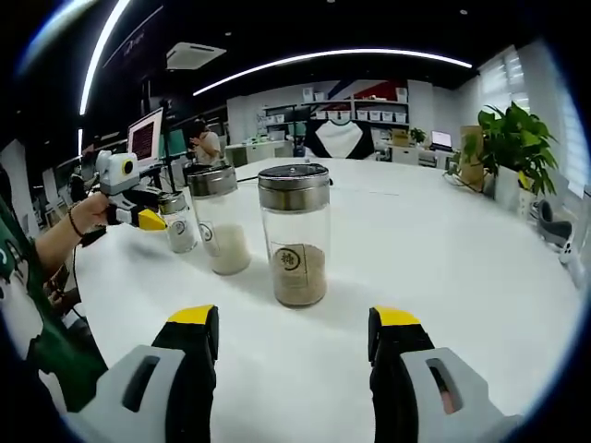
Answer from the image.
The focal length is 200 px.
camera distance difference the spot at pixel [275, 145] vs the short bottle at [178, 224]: 337.1cm
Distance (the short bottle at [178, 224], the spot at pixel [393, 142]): 285.6cm
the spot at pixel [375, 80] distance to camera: 360.1cm
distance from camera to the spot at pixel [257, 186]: 57.9cm
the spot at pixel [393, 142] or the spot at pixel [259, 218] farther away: The spot at pixel [393, 142]
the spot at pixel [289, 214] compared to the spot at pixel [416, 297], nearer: The spot at pixel [289, 214]
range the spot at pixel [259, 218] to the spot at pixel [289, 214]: 24.0cm
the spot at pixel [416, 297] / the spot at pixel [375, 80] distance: 531.3cm
